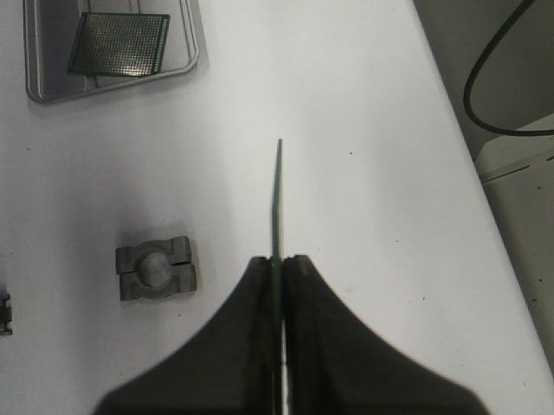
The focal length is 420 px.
[INFO] measured depth of the point at column 318, row 226: 0.31 metres
[INFO] camera depth of the point at column 339, row 19: 0.35 metres
[INFO] nearer of the point at column 505, row 346 and the point at column 339, row 90: the point at column 505, row 346
[INFO] more remote of the point at column 101, row 333 and the point at column 233, row 15: the point at column 233, row 15
